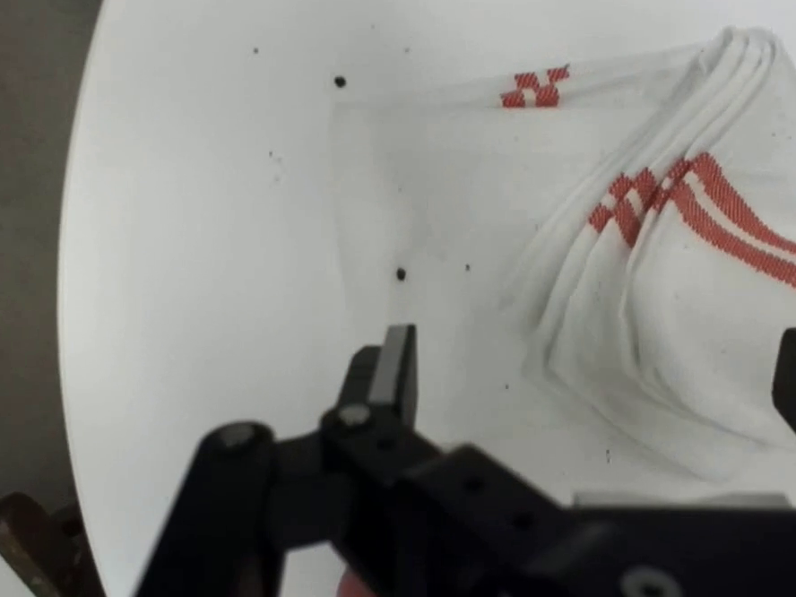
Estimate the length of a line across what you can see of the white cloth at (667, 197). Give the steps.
True size ≈ 15.1 cm
Opposite edges: (528, 342), (794, 67)
Size in pixels = √((794 - 528)² + (342 - 67)²) = 383 px
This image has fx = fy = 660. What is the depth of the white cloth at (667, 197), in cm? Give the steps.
Distance = focal length × true size / size in pixels = 660 × 15.1 / 383 = 26.0 cm
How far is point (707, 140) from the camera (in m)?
0.258
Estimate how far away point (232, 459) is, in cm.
10.3
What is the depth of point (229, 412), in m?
0.291
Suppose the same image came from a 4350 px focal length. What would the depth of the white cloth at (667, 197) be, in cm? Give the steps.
Distance = focal length × true size / size in pixels = 4350 × 15.1 / 383 = 171.5 cm
